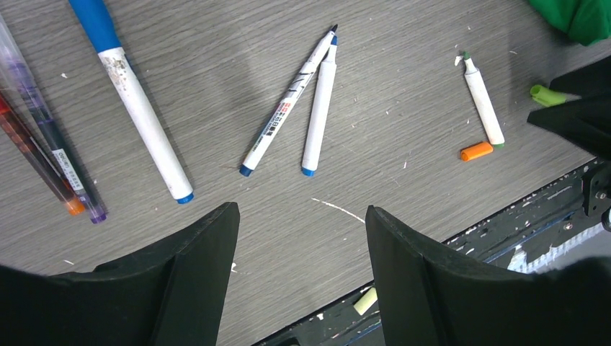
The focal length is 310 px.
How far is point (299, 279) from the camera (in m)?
0.309
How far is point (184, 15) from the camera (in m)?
0.205
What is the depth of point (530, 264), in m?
0.421
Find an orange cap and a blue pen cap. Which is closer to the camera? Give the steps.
Orange cap: at (480, 149), depth ≈ 31.4 cm
Blue pen cap: at (94, 21), depth ≈ 17.9 cm
Comparison: 17.9 < 31.4
Closer: blue pen cap
